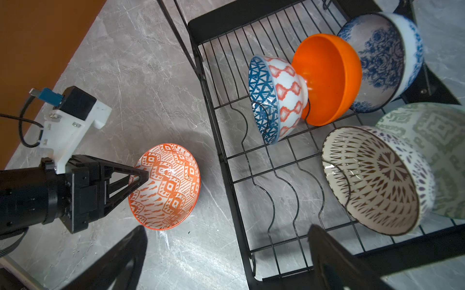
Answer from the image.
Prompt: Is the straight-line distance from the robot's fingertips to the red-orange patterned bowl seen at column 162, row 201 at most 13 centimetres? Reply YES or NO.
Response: NO

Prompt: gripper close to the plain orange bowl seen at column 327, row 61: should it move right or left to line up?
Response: right

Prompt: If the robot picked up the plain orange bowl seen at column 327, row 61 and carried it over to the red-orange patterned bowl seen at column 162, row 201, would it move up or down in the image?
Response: down

